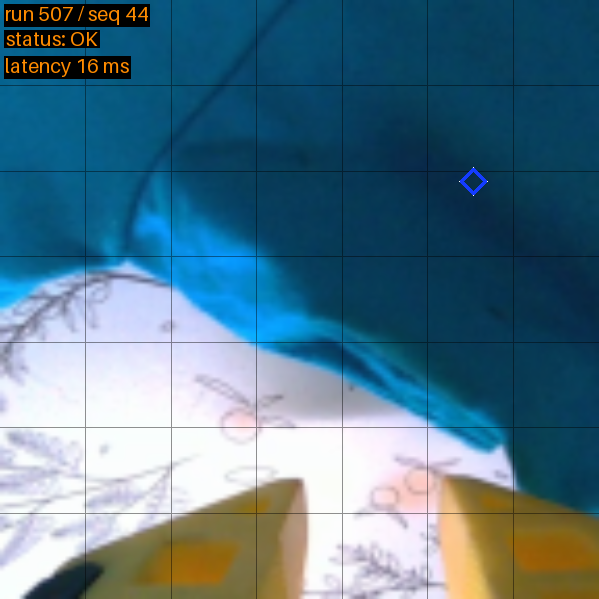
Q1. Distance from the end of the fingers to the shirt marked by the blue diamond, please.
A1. 0.058m

